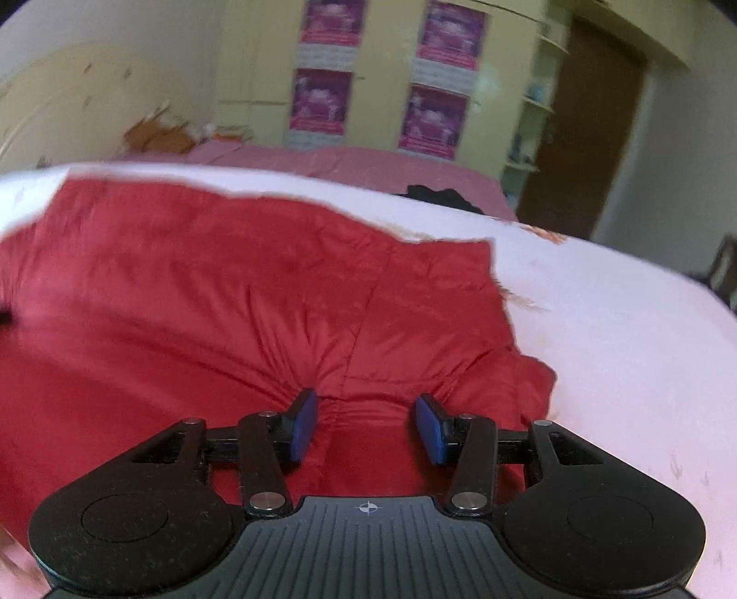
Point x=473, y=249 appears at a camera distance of 8.5 inches.
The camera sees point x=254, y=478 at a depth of 2.5 inches.
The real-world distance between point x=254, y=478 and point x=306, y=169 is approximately 52.6 inches.
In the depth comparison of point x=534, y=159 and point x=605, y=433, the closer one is point x=605, y=433.
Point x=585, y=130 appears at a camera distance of 77.1 inches.
